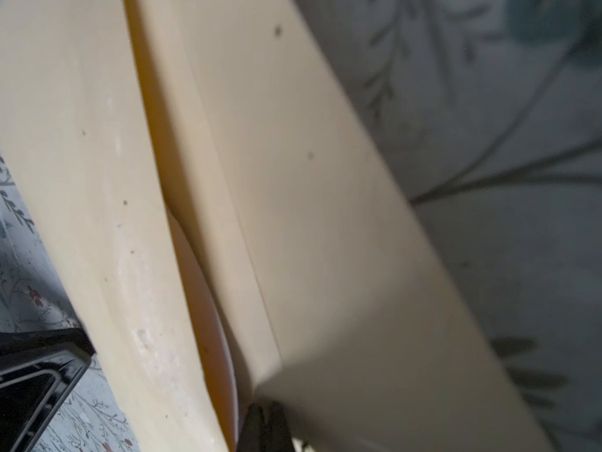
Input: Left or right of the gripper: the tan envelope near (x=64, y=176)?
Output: The tan envelope near (x=64, y=176) is positioned to the gripper's left.
